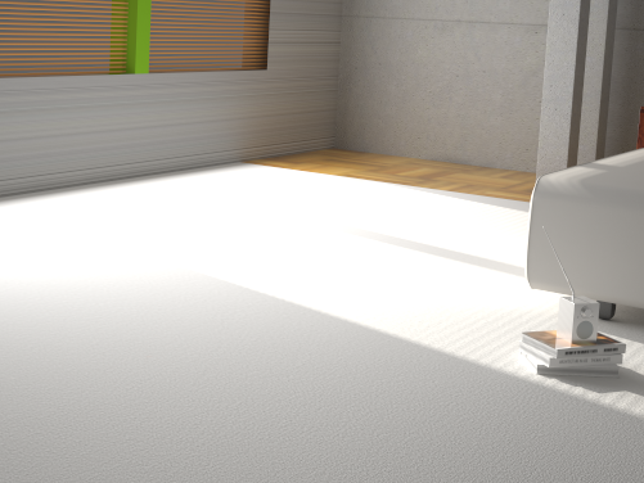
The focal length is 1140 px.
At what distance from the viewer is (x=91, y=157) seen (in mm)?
6801

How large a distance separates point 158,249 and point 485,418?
2261 mm

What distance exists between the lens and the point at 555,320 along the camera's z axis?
4366 millimetres

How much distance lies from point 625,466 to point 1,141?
4182 mm

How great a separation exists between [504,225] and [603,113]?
82.1 inches

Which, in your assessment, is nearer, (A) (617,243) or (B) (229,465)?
(B) (229,465)

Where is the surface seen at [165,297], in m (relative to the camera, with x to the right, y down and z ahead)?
(-0.60, 0.21, 4.31)

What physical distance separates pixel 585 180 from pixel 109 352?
6.33 ft

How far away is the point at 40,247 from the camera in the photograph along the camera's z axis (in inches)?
198

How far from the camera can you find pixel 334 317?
4.19 metres

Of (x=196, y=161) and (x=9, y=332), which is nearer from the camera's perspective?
(x=9, y=332)

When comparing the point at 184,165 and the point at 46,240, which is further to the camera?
the point at 184,165

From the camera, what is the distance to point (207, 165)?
25.8 ft

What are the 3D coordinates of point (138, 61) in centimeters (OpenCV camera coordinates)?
(-116, -114, 703)

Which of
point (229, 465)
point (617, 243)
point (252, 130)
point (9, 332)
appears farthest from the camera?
point (252, 130)

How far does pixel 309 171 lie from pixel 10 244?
3.22m

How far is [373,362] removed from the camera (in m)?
3.69

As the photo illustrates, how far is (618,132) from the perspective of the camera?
26.9ft

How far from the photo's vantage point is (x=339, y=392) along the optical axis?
11.1ft

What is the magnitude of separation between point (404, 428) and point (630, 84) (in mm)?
5581

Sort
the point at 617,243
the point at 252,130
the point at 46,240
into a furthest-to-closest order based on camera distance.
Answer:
1. the point at 252,130
2. the point at 46,240
3. the point at 617,243

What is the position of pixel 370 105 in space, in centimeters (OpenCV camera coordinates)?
(39, -109, 916)

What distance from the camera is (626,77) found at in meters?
8.12
